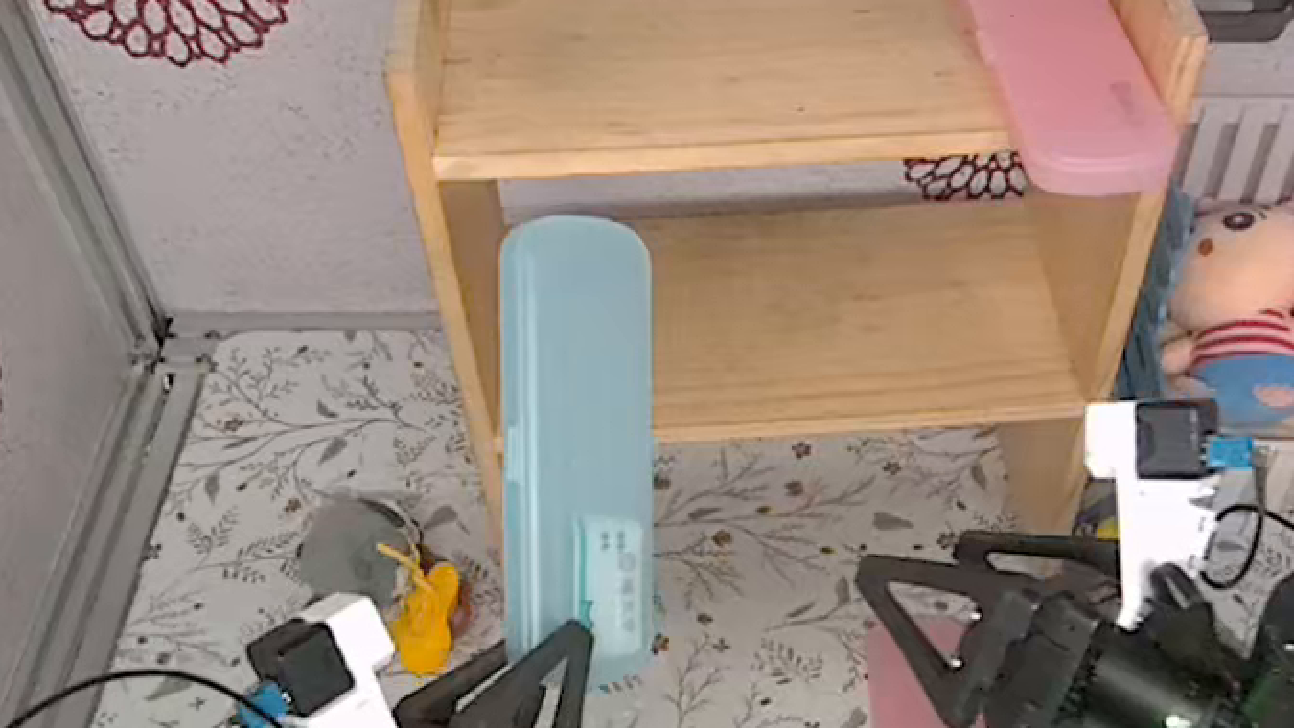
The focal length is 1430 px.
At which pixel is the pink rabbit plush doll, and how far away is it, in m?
(1247, 273), 1.070 m
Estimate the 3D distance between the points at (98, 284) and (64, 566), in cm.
24.8
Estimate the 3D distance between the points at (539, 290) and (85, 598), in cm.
63.4
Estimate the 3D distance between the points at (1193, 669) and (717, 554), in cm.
56.6
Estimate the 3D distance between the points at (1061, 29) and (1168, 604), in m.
0.342
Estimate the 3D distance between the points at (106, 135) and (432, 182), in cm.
55.2
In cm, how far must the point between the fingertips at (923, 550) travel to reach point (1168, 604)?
10.9
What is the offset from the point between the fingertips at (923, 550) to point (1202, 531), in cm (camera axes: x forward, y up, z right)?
-7.1, 1.2, 10.3
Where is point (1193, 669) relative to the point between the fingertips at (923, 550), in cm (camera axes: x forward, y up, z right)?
-8.5, -4.0, 9.5
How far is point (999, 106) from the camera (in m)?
0.731
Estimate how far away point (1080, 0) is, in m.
0.782
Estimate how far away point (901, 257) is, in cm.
97.8
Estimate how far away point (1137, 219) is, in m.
0.783
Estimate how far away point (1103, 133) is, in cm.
70.6
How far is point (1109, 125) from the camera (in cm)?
71.0
